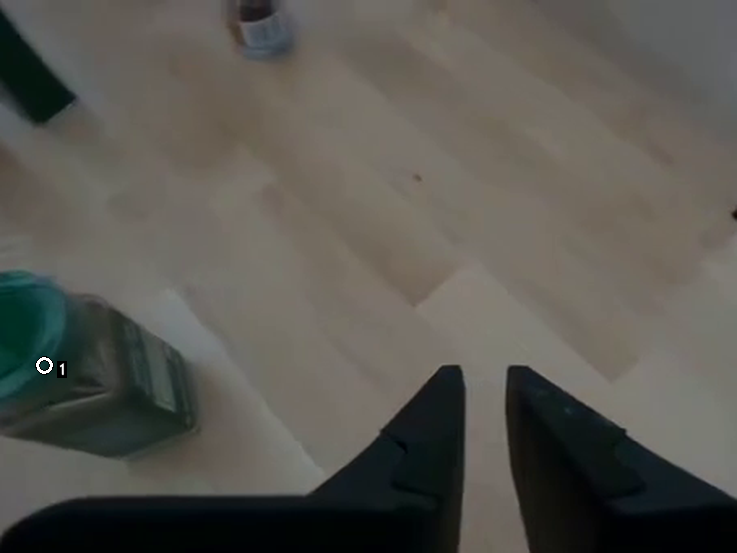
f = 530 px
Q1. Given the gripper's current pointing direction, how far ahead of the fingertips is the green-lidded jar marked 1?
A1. roughly 4.5 cm

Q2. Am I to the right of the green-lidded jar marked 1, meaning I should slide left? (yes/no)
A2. yes

